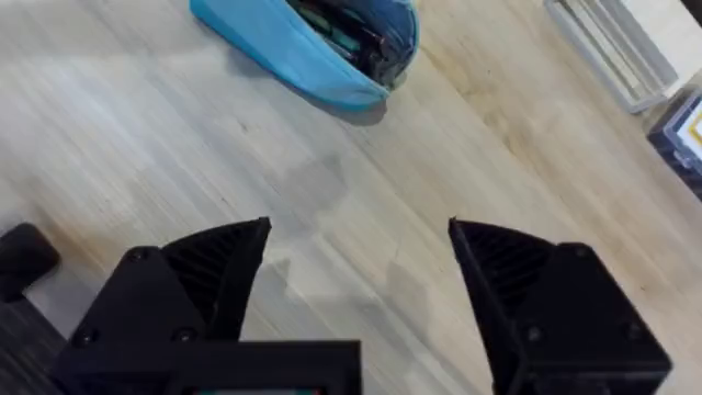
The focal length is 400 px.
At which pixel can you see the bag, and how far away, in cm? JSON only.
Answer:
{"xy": [296, 40], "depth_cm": 35.2}

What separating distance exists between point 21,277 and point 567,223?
21.27 inches

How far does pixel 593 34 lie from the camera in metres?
0.497

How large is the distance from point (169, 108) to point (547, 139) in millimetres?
420

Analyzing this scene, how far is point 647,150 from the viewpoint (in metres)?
0.506

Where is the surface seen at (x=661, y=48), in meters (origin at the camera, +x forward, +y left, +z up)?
(0.468, -0.358, 0.167)

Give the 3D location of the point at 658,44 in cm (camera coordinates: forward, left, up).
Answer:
(46.8, -35.4, 17.2)

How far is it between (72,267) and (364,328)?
27.2 centimetres

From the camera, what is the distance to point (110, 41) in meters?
0.391

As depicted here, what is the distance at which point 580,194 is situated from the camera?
47.5 centimetres

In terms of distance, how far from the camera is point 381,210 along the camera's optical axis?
1.381 ft

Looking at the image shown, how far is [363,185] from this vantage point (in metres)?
0.421

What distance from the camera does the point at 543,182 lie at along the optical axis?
1.532ft

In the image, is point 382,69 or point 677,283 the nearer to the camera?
point 382,69

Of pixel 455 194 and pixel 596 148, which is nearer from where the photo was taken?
pixel 455 194

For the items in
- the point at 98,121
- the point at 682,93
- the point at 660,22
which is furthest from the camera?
the point at 682,93

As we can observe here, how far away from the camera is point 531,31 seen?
0.497 m

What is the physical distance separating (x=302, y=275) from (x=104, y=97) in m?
0.255
